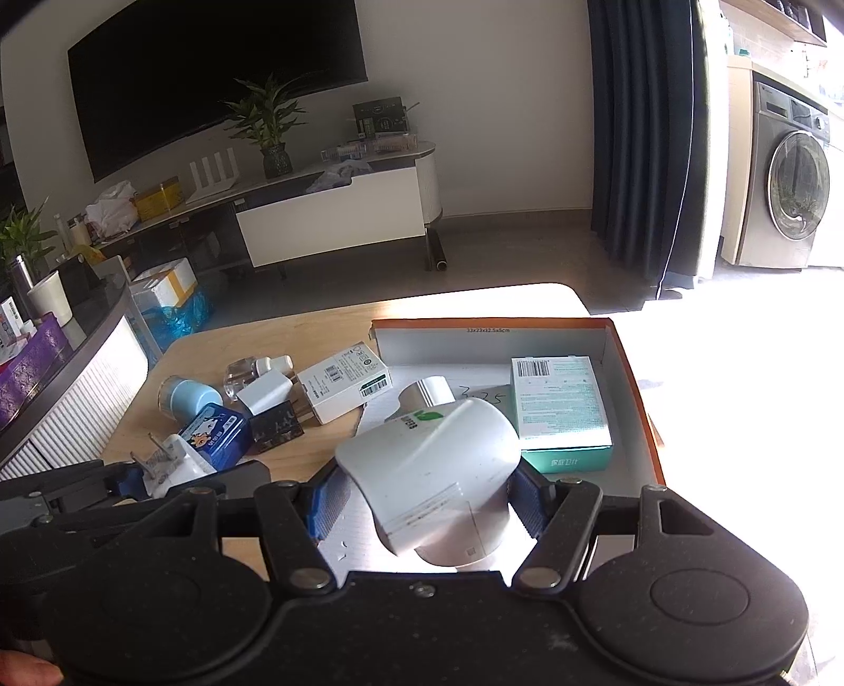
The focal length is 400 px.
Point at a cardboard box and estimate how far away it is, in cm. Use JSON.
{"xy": [353, 377], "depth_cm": 34.4}
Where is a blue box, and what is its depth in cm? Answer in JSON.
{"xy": [218, 432], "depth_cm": 30.4}
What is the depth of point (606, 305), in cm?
110.0
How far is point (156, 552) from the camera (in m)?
0.06
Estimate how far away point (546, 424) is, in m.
0.27
